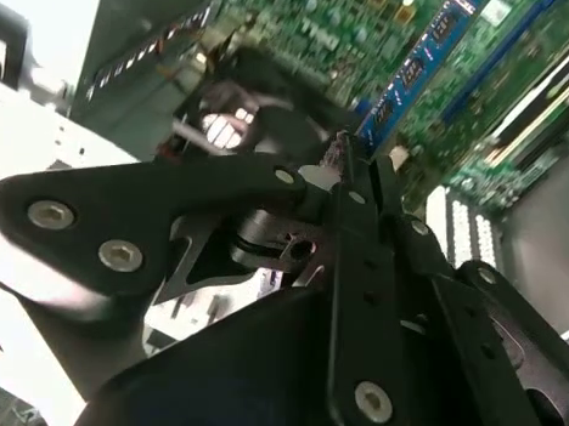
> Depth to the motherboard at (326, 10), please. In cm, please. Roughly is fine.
29 cm
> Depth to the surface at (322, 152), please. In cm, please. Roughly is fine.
24 cm
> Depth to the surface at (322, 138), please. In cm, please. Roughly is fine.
25 cm
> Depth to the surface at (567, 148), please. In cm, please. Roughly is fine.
30 cm
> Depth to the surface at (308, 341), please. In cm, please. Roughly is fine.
8 cm
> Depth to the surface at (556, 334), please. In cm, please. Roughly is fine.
11 cm
